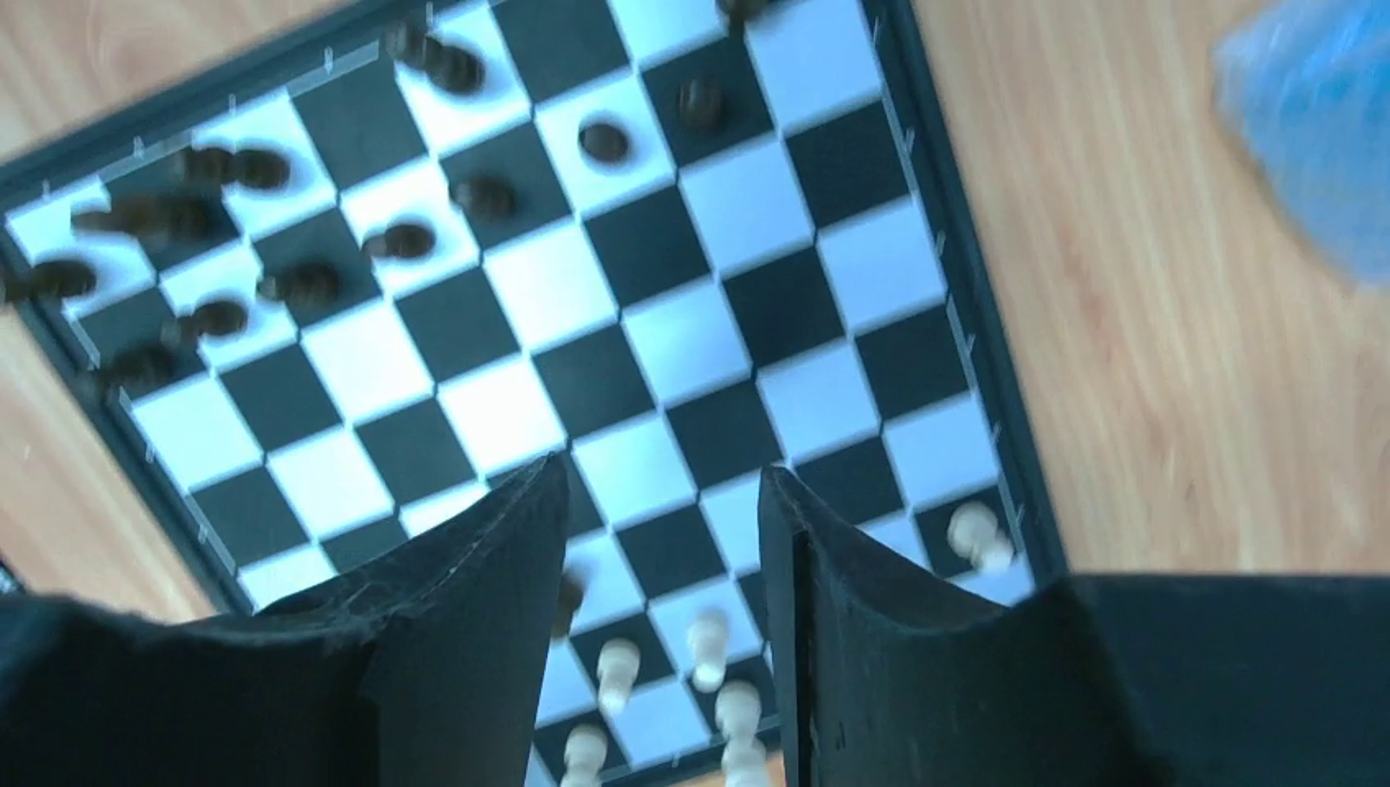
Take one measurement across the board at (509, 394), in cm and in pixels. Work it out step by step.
Real size ~ 31.4 cm
Opposite edges: (145, 498), (980, 260)
Size in pixels = sqrt((980 - 145)**2 + (498 - 260)**2) = 868 px
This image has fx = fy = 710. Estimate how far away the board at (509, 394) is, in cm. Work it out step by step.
Depth = focal length * real size / size in pixels = 710 * 31.4 / 868 = 25.7 cm
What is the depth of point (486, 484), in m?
0.259
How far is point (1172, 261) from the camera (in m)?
0.259
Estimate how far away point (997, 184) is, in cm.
25.1
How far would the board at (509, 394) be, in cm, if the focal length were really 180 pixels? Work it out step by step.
Depth = focal length * real size / size in pixels = 180 * 31.4 / 868 = 6.5 cm
